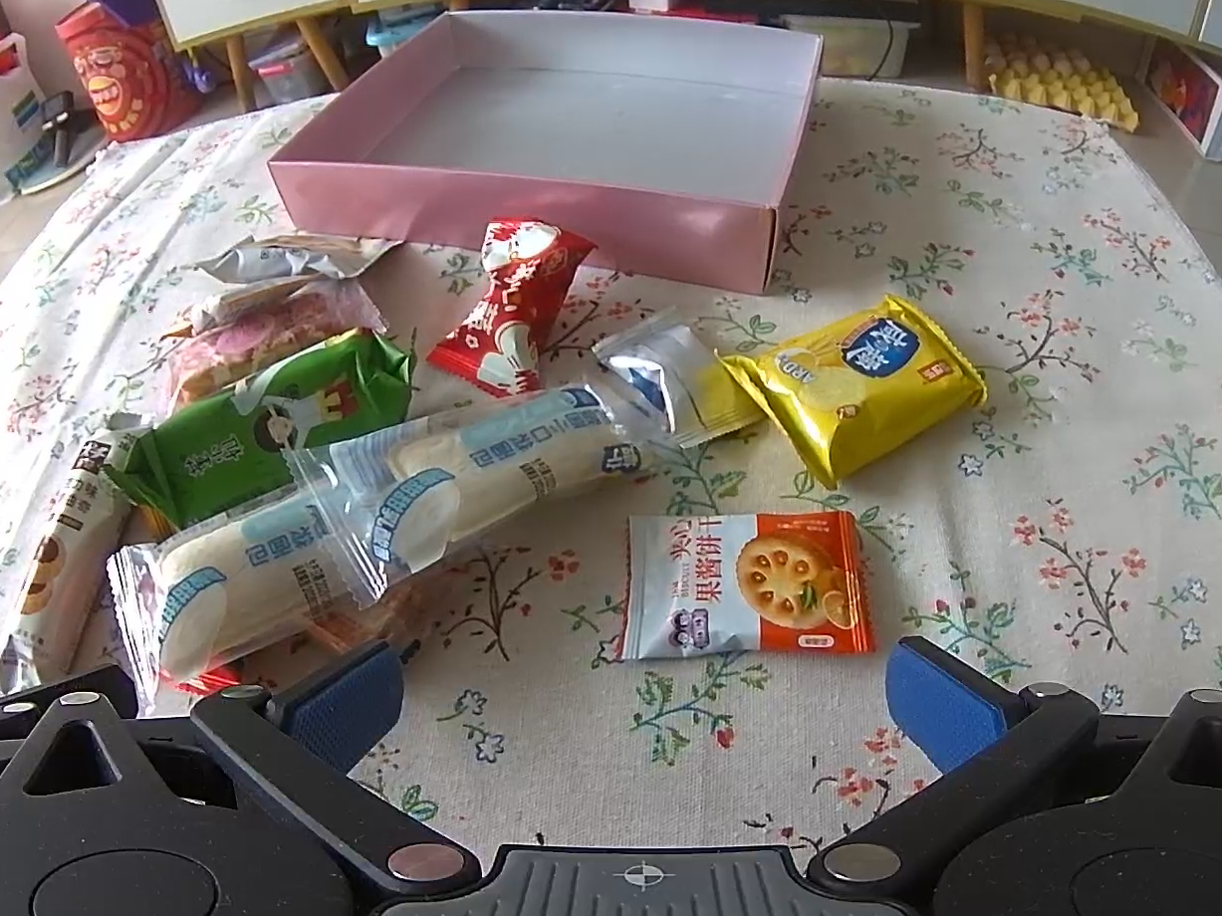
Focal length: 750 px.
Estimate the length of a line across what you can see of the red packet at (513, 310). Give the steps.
Physical size ≈ 7.1 cm
Endpoints: (477, 389), (553, 226)
Size in the image = sqrt((553 - 477)^2 + (389 - 226)^2) = 180 px
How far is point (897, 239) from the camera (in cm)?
32.2
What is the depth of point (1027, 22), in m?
1.04
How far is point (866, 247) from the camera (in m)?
0.32
